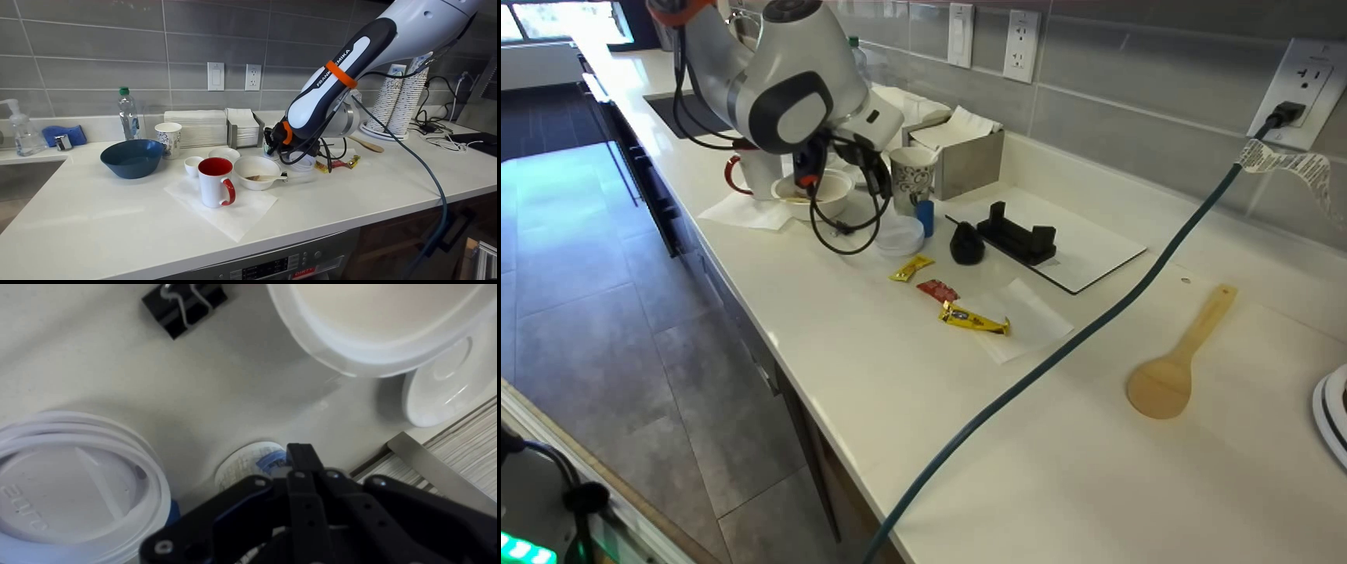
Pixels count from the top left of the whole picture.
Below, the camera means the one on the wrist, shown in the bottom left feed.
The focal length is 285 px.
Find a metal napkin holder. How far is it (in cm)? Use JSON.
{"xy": [442, 474], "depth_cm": 24.3}
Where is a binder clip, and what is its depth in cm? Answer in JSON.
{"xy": [184, 307], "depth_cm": 11.8}
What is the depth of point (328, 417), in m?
0.219
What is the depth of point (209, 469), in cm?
20.0
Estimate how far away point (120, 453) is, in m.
0.133
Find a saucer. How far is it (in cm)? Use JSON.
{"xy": [446, 383], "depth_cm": 24.3}
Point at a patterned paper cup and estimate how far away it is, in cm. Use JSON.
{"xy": [241, 465], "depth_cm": 19.6}
